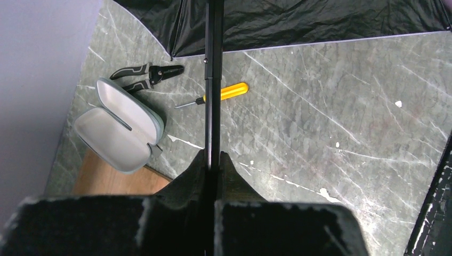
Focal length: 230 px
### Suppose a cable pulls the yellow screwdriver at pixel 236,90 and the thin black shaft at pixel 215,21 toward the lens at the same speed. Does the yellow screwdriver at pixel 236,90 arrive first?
no

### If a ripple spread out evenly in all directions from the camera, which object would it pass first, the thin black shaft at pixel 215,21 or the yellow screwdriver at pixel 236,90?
the thin black shaft

